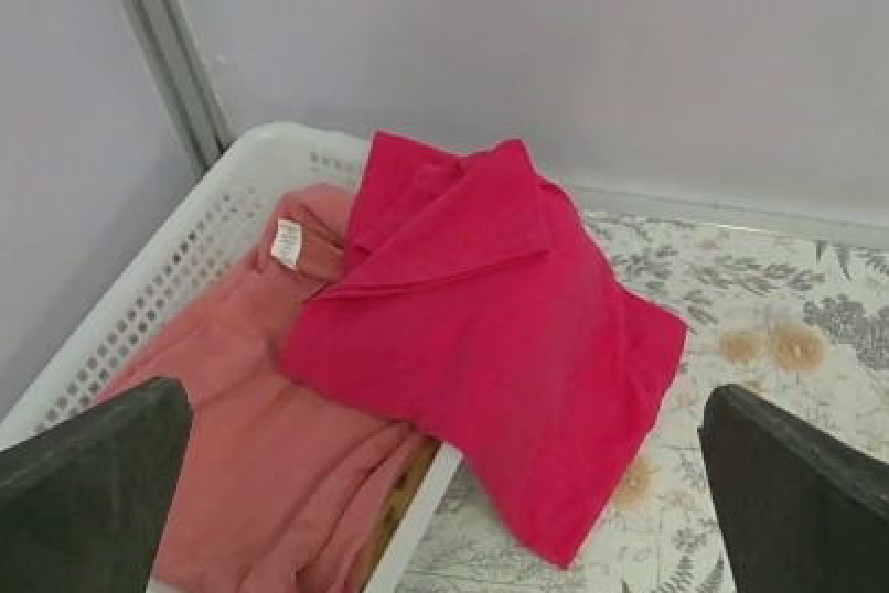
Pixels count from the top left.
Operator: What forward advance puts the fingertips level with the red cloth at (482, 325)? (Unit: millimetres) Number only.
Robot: 243
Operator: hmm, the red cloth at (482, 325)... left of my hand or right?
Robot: right
